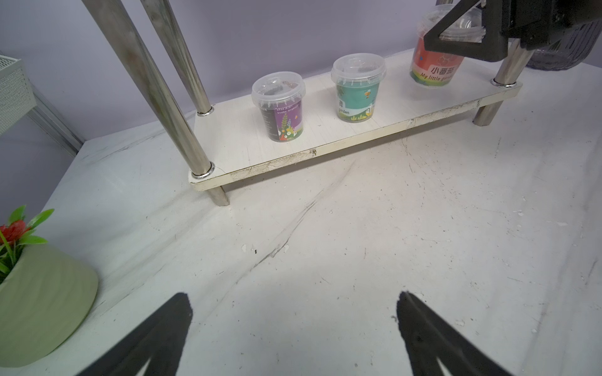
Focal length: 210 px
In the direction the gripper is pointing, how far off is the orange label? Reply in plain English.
To be level with the orange label, the gripper must still advance 23.0 cm.

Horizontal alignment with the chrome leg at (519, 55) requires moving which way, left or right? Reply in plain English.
The chrome leg at (519, 55) lies to the gripper's right.

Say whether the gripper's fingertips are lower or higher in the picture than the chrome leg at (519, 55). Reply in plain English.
In the picture, the gripper's fingertips appear lower than the chrome leg at (519, 55).

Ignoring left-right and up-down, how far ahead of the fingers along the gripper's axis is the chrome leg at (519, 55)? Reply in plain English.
The forward distance from the fingertips along the gripper's pointing direction to the chrome leg at (519, 55) is 26.8 cm.

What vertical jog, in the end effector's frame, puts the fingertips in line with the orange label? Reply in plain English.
On the wrist cam picture, the orange label is away from where the fingers aim, vertically, by 9.3 cm up.

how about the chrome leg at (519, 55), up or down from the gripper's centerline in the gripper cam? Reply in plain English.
To be aimed dead at the chrome leg at (519, 55), I should move in my camera view up.

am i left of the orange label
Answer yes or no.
Yes.

